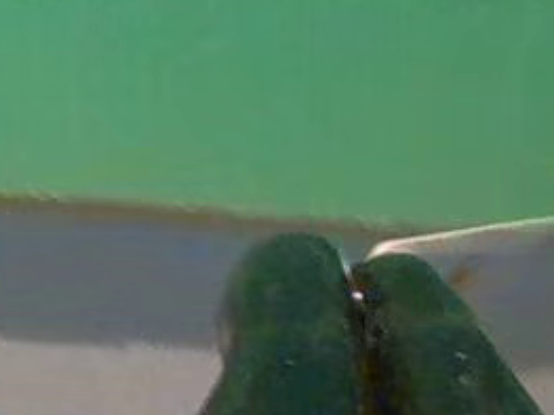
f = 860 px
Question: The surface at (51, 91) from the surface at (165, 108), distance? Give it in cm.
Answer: 3.6 cm

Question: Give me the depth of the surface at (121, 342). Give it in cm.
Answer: 32.4 cm

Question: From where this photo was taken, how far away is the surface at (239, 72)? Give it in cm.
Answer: 24.6 cm

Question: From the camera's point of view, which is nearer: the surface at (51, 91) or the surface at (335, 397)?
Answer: the surface at (335, 397)

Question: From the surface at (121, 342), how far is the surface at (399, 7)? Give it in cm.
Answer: 16.9 cm

